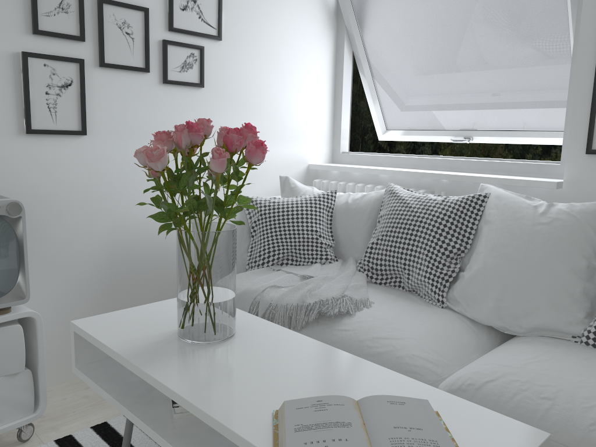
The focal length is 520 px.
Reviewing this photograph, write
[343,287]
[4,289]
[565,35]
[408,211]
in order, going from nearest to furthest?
[4,289]
[343,287]
[408,211]
[565,35]

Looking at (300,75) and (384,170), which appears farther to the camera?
(300,75)

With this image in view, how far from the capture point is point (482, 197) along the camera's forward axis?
2.08m

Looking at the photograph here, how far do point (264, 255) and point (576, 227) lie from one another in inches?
49.5

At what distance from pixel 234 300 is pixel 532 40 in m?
1.99

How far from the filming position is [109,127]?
223 cm

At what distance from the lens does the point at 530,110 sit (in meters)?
2.69

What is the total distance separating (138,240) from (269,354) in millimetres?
1283

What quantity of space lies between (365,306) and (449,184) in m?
0.96

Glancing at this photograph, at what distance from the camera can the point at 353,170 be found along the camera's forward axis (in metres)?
2.88

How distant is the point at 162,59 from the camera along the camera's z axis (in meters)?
2.36

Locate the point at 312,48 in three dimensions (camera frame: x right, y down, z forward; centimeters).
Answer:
(9, -102, 302)

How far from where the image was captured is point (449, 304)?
6.35ft

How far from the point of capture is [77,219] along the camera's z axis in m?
2.18

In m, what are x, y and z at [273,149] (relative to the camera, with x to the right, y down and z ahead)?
(-0.14, -0.41, 2.91)

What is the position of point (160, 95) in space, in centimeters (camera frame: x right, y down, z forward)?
(-63, -59, 238)

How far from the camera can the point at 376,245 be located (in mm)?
2236

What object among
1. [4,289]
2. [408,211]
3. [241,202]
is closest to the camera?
[241,202]

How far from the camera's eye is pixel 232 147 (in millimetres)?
1336

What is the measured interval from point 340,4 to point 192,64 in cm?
108

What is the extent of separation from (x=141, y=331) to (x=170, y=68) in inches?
54.4

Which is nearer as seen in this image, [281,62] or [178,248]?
[178,248]

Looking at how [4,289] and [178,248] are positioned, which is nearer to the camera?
[178,248]
